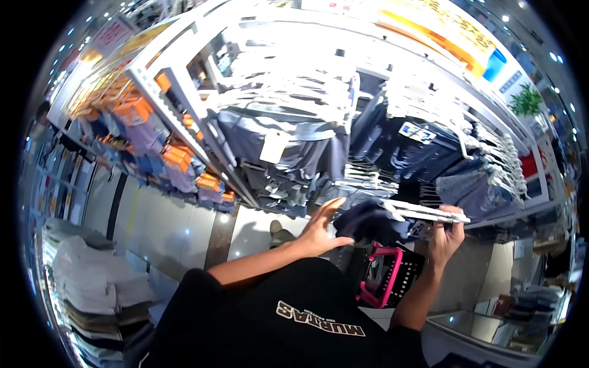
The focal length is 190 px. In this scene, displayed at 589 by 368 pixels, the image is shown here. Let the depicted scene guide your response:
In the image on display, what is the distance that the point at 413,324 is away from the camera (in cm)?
32.6

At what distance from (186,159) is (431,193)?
106.9 centimetres

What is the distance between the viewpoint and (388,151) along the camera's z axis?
53.8cm

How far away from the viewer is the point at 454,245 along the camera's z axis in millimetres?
273

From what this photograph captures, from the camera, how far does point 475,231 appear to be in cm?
180.8

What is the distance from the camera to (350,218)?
1.284 feet

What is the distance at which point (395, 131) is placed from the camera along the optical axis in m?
0.442

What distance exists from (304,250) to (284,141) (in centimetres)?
24.6

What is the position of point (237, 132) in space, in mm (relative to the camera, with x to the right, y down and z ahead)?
(-164, -153, 406)

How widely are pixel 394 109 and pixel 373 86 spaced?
15.8cm

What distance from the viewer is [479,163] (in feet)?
1.291

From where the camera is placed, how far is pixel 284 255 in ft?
1.297

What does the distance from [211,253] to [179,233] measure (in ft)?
1.502

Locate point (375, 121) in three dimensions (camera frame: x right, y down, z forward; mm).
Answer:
(183, -199, 446)

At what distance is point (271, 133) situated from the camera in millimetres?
395

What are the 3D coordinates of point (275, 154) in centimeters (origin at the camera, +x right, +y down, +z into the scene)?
(-7.4, -10.1, 43.8)
